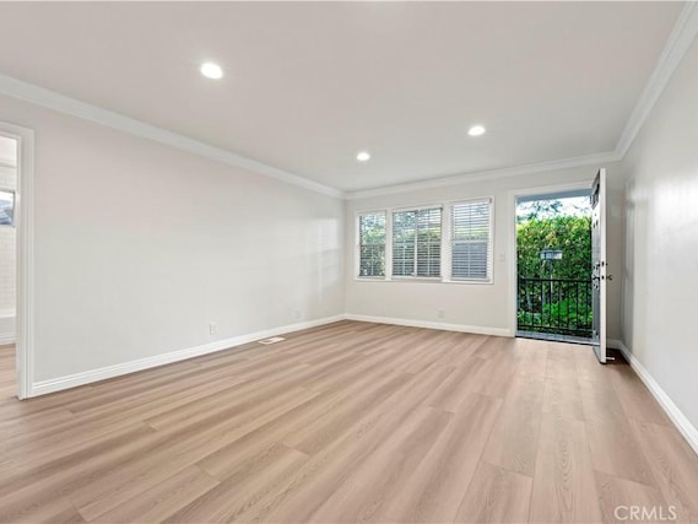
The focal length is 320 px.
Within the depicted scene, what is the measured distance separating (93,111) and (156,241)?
131cm

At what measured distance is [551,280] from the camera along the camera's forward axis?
18.9ft

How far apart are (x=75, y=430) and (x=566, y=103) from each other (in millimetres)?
4620

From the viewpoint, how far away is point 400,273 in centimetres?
598

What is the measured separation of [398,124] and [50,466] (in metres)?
3.71

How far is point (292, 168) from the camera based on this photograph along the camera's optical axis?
483cm

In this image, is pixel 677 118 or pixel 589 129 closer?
pixel 677 118

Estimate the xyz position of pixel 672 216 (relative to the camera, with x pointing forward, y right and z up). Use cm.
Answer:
(235, 229, 32)

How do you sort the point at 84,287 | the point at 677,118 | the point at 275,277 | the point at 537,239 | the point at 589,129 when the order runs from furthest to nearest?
the point at 537,239 > the point at 275,277 > the point at 589,129 > the point at 84,287 > the point at 677,118

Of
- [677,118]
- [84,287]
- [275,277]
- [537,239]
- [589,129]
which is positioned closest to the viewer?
[677,118]

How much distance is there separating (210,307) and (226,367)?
3.00 ft

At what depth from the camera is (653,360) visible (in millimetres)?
2786

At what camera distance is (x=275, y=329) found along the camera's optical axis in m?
4.81

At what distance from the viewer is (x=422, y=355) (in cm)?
385

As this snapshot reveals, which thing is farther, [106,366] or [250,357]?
[250,357]

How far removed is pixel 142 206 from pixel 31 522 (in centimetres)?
271

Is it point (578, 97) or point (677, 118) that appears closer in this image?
point (677, 118)

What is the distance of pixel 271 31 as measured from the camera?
197 centimetres

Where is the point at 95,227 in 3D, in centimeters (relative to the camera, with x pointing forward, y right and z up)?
(289, -239, 32)

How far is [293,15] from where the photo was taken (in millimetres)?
1843

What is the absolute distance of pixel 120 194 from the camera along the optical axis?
3.08m

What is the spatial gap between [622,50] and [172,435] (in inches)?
154

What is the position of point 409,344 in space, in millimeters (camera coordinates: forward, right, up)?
(4382, 810, -1128)
